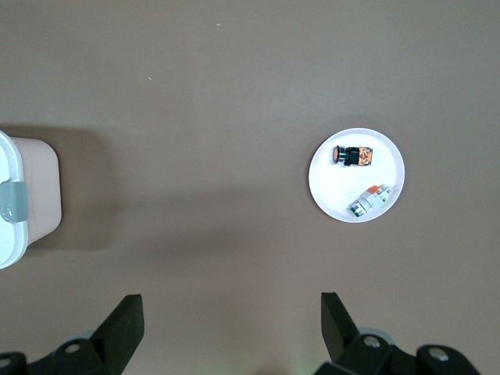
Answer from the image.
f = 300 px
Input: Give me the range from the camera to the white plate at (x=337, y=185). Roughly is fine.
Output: 0.61 metres.
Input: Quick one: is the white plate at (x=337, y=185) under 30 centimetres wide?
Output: Yes.
